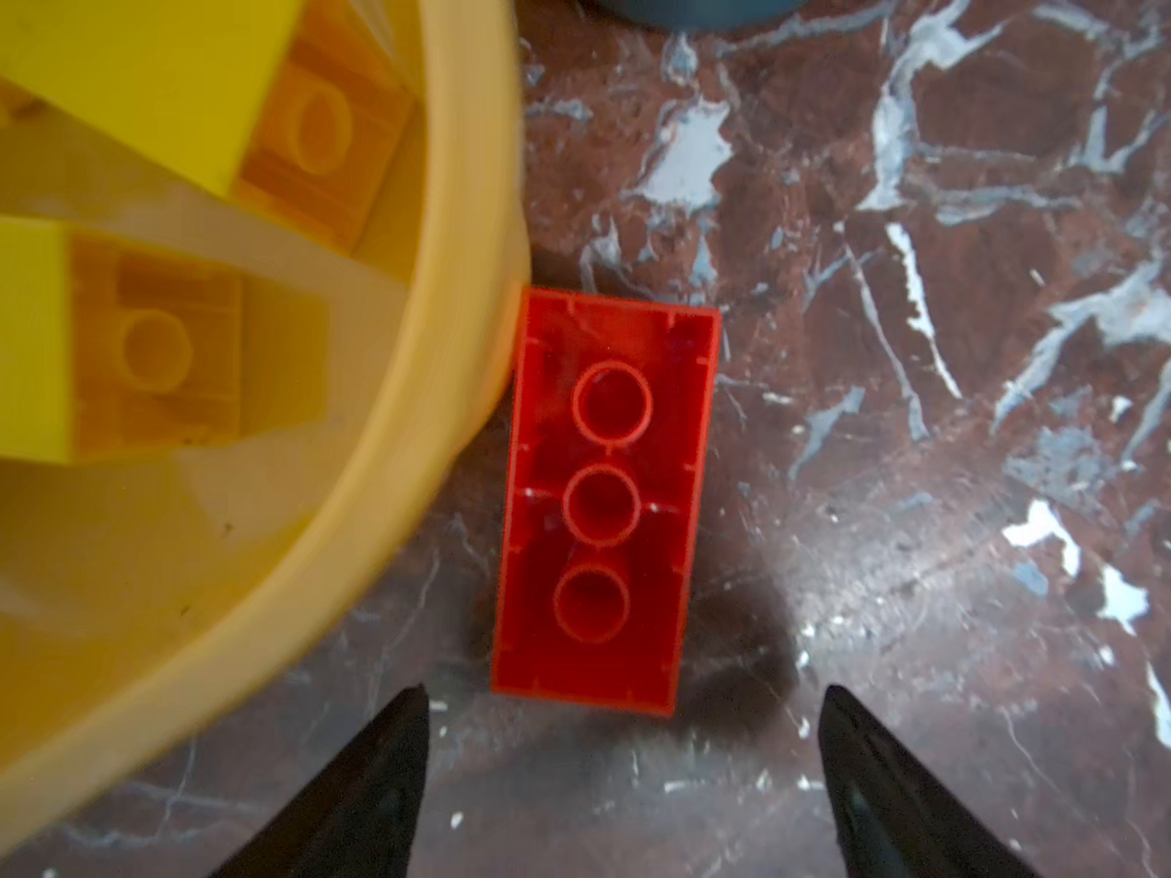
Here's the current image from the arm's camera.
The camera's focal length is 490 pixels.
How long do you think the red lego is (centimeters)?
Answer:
~6.3 cm
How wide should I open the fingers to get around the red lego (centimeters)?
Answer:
~3.2 cm
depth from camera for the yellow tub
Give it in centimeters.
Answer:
~10.2 cm
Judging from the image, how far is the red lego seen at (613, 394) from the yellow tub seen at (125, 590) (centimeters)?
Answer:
~11.0 cm
